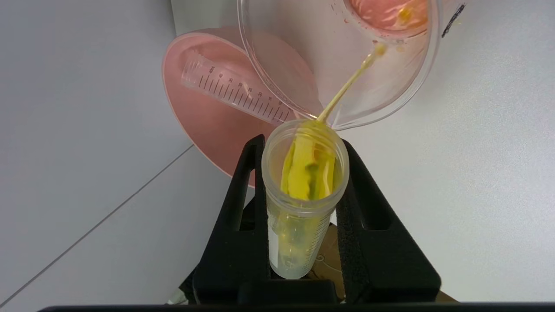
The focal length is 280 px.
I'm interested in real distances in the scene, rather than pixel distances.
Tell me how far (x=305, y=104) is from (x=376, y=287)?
146mm

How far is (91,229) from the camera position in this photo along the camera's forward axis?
1.136 feet

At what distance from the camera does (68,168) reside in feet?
0.92

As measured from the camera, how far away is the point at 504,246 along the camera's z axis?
250mm

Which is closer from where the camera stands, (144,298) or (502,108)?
(502,108)

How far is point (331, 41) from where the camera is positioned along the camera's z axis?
0.22 m

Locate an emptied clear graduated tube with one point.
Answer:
(234, 91)

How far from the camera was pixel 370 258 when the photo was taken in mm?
70

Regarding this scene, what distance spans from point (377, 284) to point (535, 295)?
12.52 inches

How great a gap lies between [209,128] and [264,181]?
0.21m

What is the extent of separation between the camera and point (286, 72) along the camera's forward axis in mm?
188

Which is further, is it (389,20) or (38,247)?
(38,247)

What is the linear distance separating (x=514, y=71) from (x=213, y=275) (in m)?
0.20

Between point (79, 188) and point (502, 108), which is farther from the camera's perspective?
point (79, 188)

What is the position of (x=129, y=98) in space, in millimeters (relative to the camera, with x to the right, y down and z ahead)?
(-158, -61, 304)

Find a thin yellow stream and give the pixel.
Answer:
(347, 84)

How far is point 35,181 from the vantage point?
0.846 feet

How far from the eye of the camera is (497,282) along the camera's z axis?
11.10 inches

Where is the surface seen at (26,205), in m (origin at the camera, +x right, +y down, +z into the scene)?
(-0.234, 0.049, 0.261)
